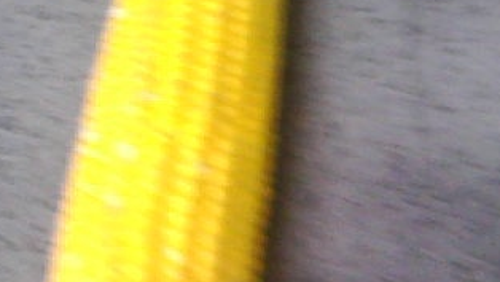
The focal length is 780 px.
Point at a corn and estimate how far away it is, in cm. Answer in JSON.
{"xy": [161, 225], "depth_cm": 18.7}
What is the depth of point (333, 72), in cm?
23.9
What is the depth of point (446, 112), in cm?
22.7
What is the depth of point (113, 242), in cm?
18.5
